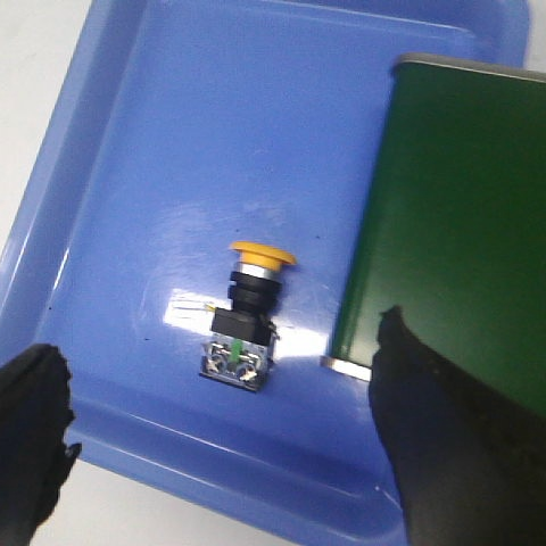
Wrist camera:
1. Would a 0.1 metres advance of the TCP along its approach vector fall short of the blue tray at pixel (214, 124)? Write 1 for yes and 0 for no.
1
2. Follow the gripper's pointing line: does it get within 0.05 metres of the blue tray? Write 1 for yes and 0 for no.
1
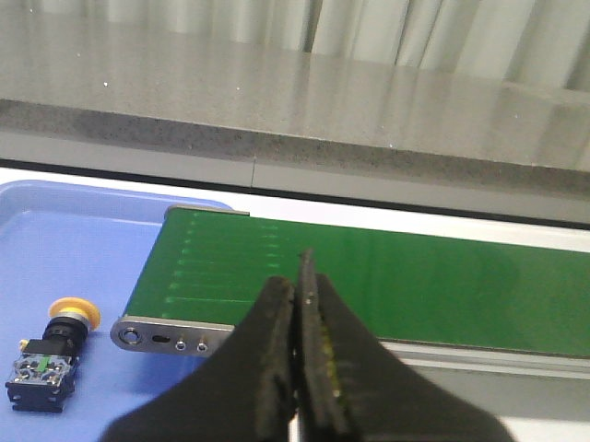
3. Would a 0.5 metres advance of the TCP along its approach vector fall short of the green conveyor belt? Write 1 for yes and 0 for no.
0
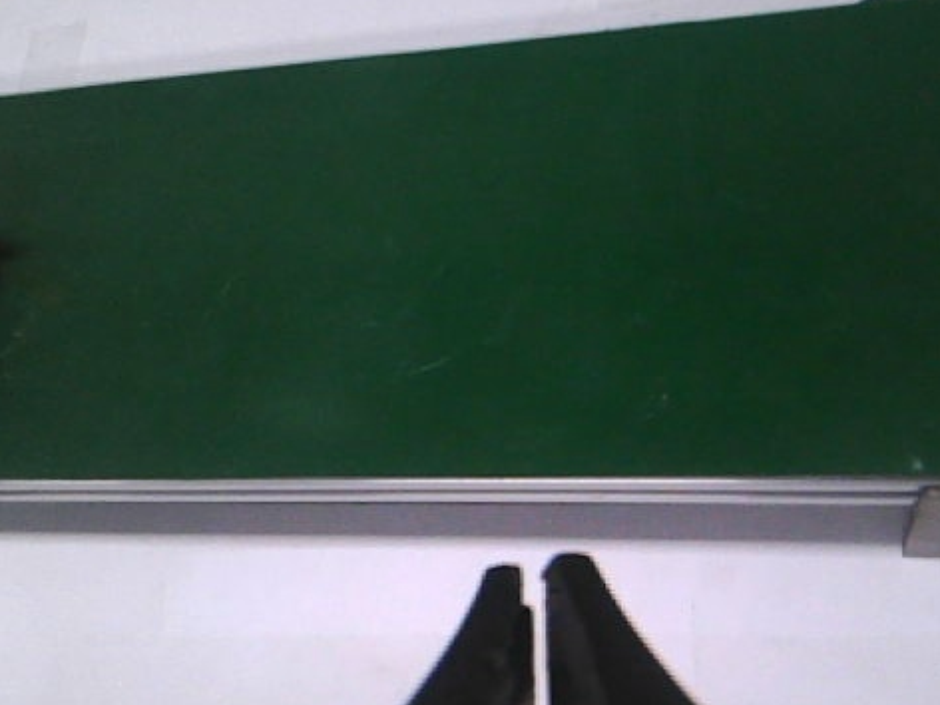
4. Would a 0.3 metres advance of the TCP along its approach vector fall short of the green conveyor belt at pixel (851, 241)? Write 1 for yes and 0 for no.
0
